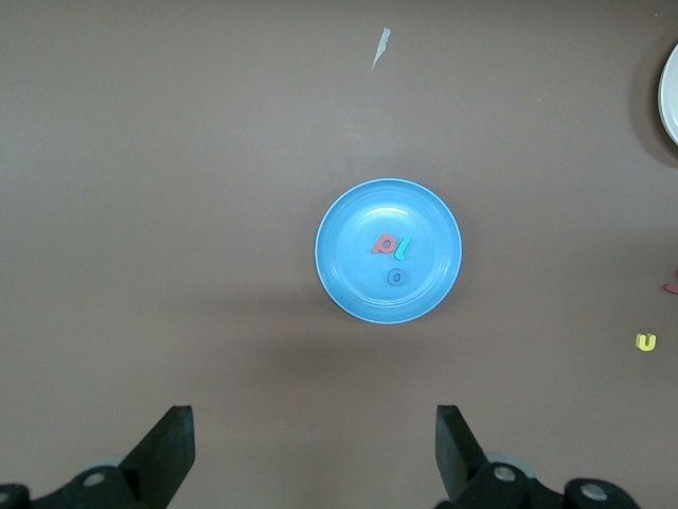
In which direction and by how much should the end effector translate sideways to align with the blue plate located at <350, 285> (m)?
0.02 m to the right.
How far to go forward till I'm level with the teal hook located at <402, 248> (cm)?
Around 41 cm.
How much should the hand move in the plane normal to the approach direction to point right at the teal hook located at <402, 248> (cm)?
9 cm to the right, 4 cm up.
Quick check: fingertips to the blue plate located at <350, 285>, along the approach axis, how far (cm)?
Around 41 cm.
